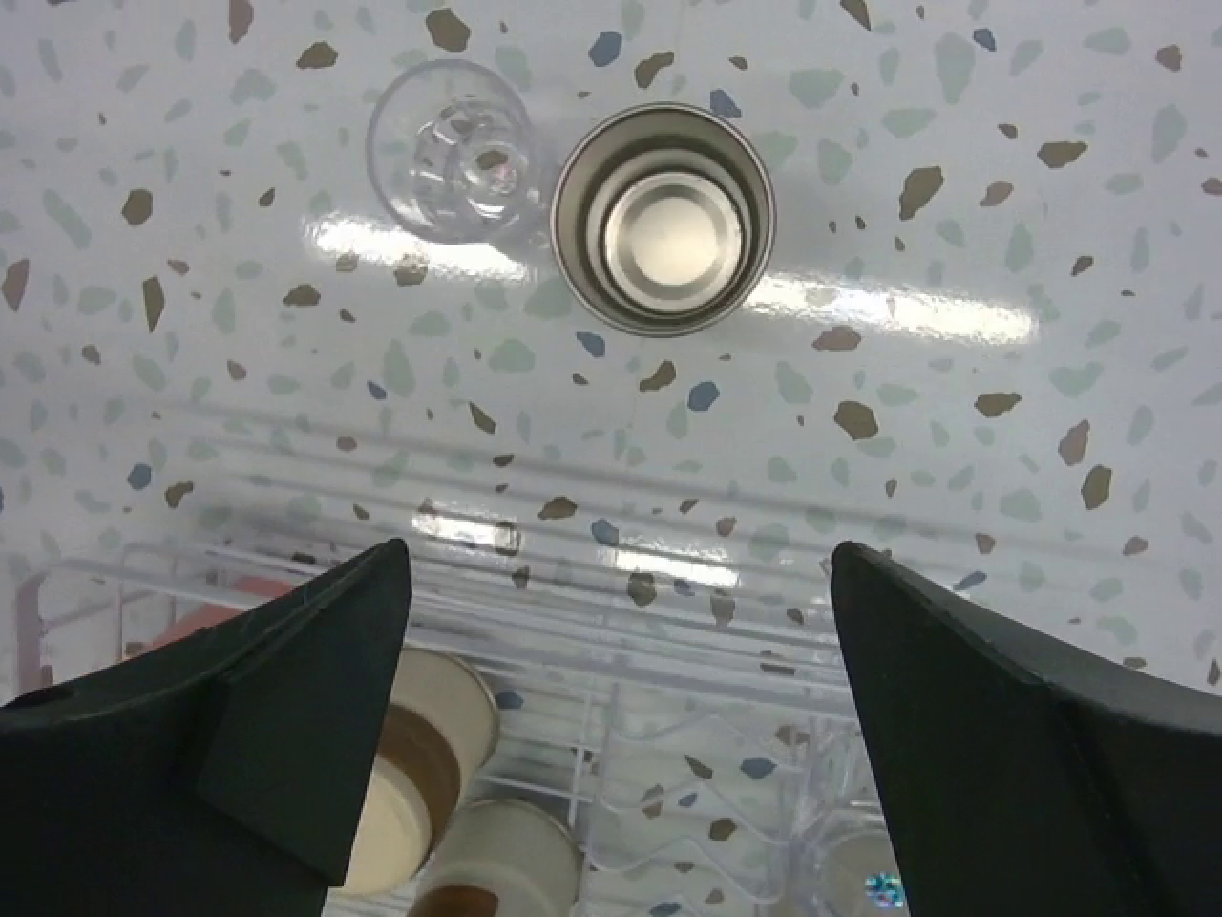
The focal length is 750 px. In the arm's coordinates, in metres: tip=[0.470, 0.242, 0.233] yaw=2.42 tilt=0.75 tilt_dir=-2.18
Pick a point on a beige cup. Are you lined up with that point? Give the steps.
Beige cup: at (443, 721)
Going straight down, the gripper lands at: (669, 451)
Gap right in the picture ~ -0.094 m
Gap up in the picture ~ -0.112 m
Picture right, in the arm's axes = (cos(yaw), sin(yaw)) = (cos(2.42), sin(2.42)) = (-0.751, 0.661)
Picture up, in the arm's axes = (-sin(yaw), cos(yaw)) = (-0.661, -0.751)
Move = gap right * picture right + gap up * picture up = -0.094 * (-0.751, 0.661) + (-0.112) * (-0.661, -0.751) = (0.145, 0.022) m
Goal = tip + move = (0.470, 0.242) + (0.145, 0.022) = (0.615, 0.264) m
Length of the move = sqrt(0.145**2 + 0.022**2) = 0.147 m
Lined up (within 0.02 m)? 0.147 >= 0.02, so no
